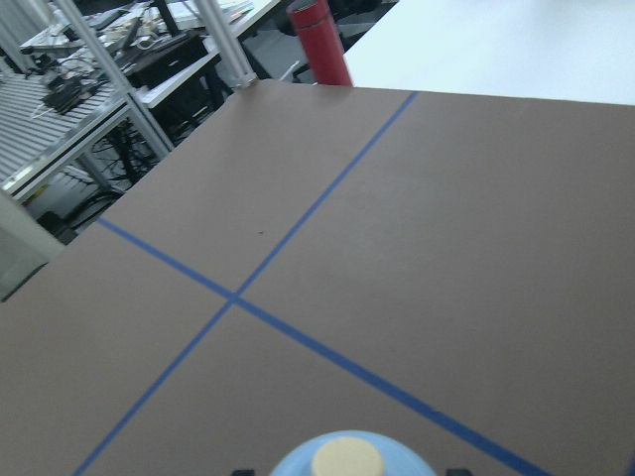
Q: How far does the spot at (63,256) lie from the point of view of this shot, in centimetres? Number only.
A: 78.0
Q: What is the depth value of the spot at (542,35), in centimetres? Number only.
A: 76.0
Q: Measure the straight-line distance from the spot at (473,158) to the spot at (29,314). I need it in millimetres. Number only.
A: 674
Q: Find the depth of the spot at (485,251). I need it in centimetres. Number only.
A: 44.7
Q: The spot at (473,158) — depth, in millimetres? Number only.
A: 540
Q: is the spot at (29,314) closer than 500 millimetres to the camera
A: No.
